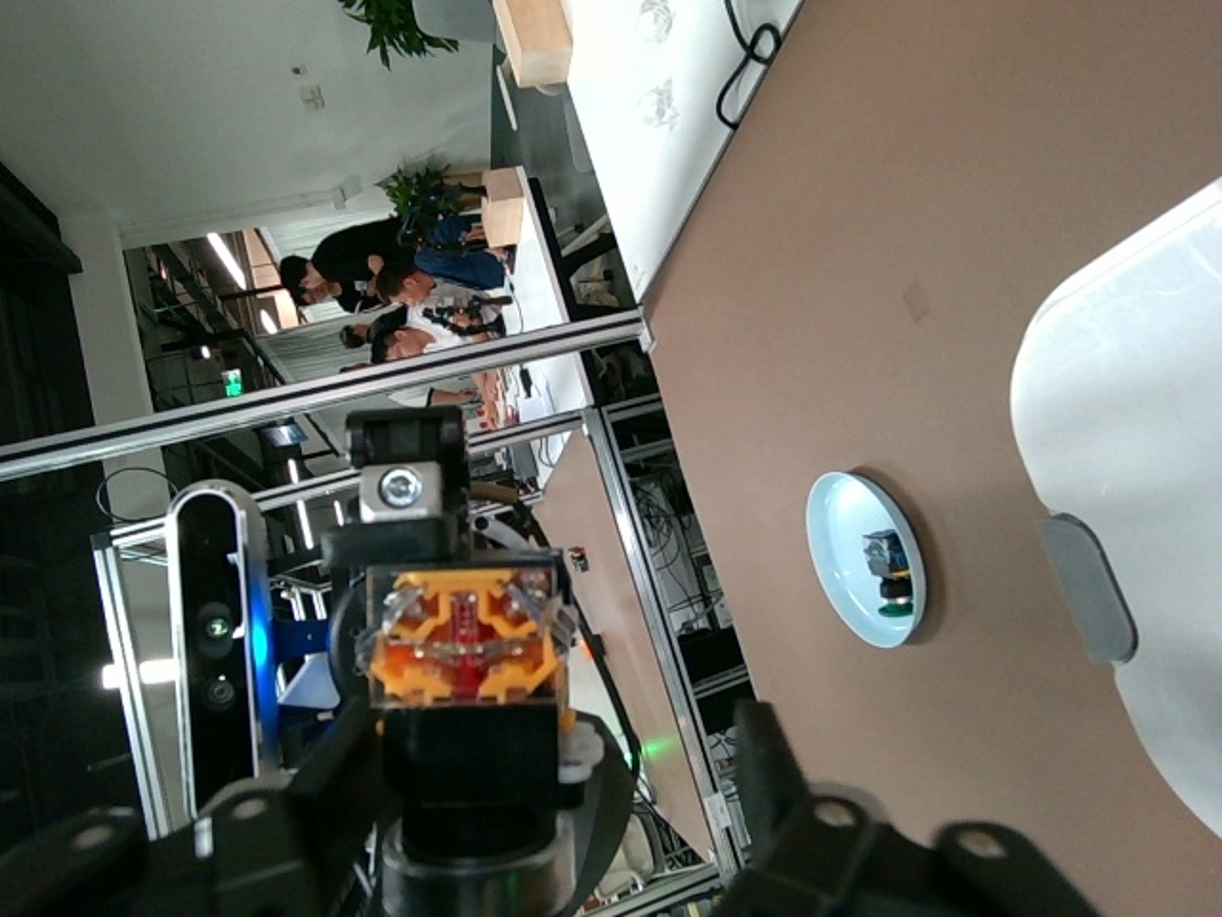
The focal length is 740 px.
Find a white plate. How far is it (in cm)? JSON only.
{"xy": [850, 507], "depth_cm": 76.7}
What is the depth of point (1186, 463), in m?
0.257
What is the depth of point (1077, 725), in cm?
54.5
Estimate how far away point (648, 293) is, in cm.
123.9
